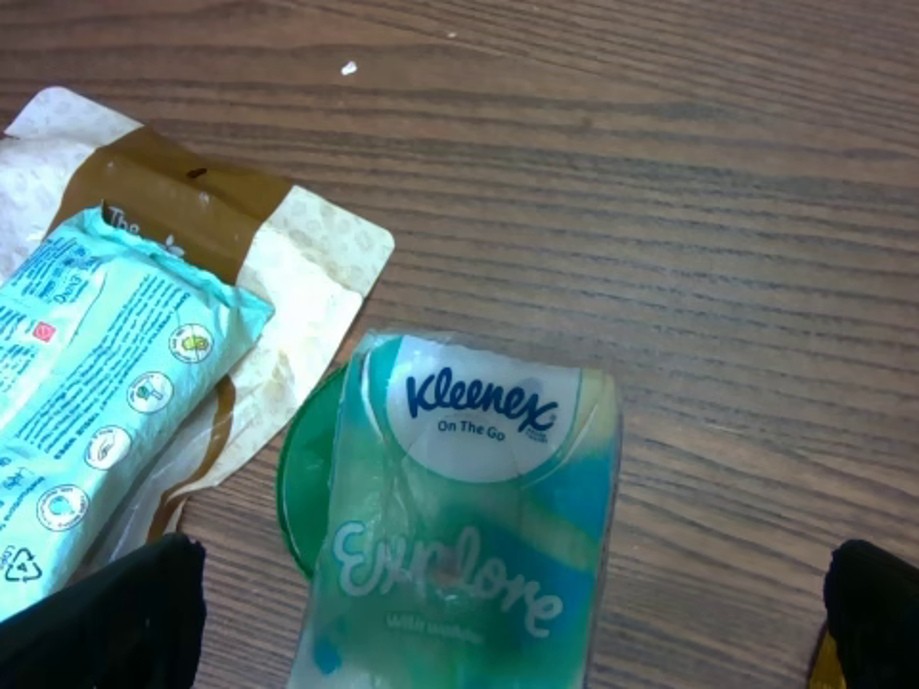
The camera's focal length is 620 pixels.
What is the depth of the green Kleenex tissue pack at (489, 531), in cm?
11.4
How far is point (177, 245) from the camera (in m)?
0.222
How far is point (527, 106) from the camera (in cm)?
23.9
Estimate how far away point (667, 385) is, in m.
0.223
